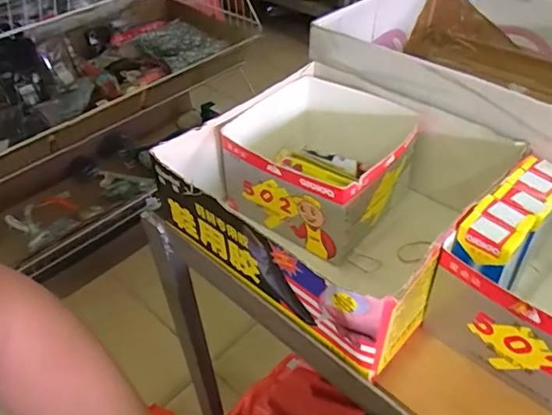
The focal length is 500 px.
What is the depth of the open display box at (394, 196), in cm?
46.3
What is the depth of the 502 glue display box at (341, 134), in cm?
50.6
